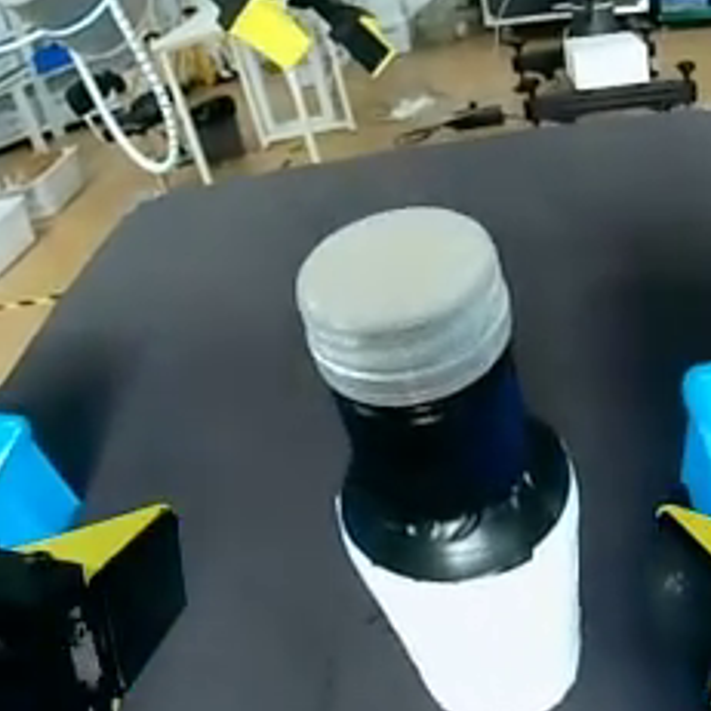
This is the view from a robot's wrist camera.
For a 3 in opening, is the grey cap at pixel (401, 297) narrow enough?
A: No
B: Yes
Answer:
B: Yes
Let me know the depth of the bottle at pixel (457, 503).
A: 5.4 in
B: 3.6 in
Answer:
A: 5.4 in
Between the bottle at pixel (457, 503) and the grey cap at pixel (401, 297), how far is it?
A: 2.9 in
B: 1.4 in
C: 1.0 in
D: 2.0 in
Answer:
D: 2.0 in
